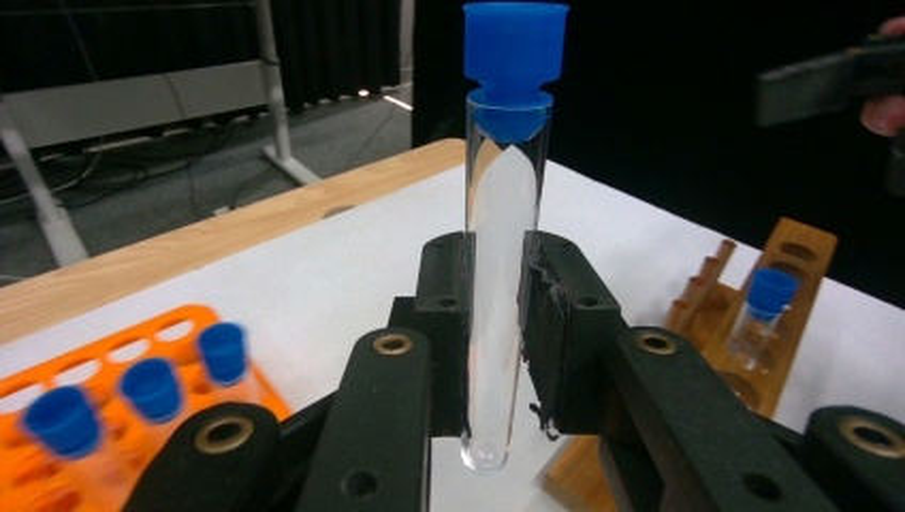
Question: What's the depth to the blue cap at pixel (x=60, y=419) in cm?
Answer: Approx. 13.4 centimetres.

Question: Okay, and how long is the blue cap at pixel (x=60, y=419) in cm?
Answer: Approx. 2.1 centimetres.

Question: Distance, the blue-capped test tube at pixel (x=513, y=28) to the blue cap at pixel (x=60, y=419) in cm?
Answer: Approx. 16.2 centimetres.

